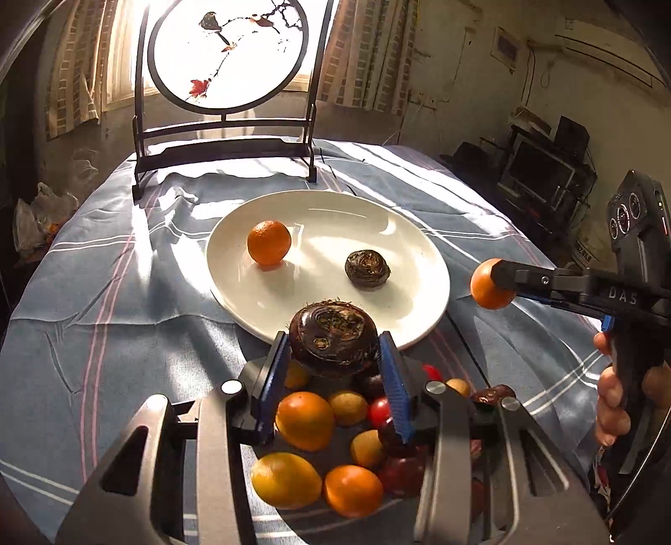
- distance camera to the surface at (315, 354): 0.108 meters
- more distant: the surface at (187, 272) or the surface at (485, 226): The surface at (485, 226)
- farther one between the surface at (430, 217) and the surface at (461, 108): The surface at (461, 108)
